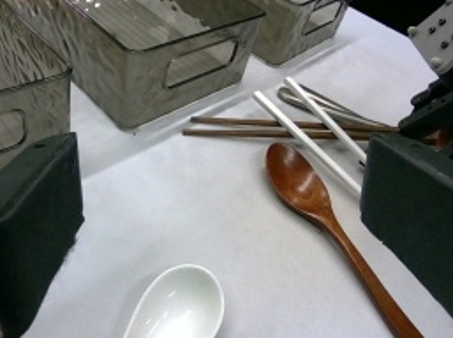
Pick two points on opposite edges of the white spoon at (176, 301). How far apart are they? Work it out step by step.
True span ≈ 4.4 cm
Endpoints: (140, 301), (222, 301)
Apparent span = 222 − 140 = 82 px
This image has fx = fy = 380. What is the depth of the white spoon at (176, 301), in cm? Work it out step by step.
Distance = focal length × true span ÷ apparent span = 380 × 4.4 ÷ 82 = 20.4 cm
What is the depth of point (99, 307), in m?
0.209
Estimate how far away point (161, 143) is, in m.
0.309
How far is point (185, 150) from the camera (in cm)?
30.8
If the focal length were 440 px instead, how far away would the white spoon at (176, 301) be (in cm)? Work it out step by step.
Distance = focal length × true span ÷ apparent span = 440 × 4.4 ÷ 82 = 23.6 cm
